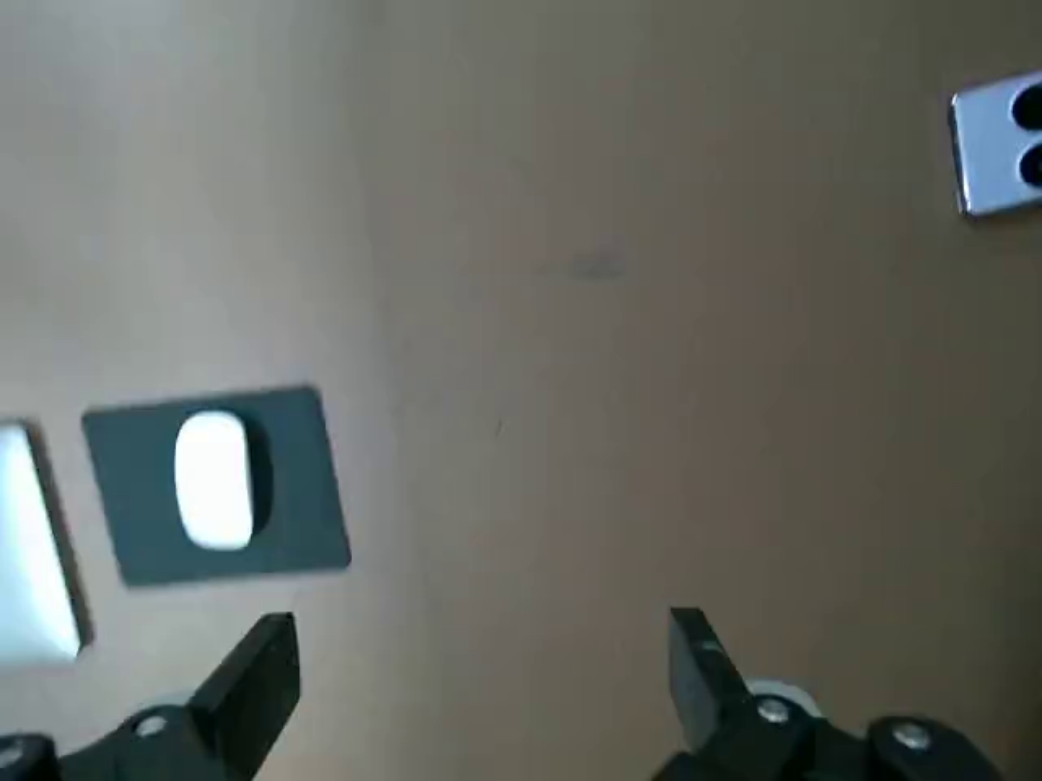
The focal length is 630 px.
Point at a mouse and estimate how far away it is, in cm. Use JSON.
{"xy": [214, 475], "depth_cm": 51.0}
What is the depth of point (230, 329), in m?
0.510
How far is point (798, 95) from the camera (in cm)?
46.2
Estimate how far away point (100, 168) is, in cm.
49.4
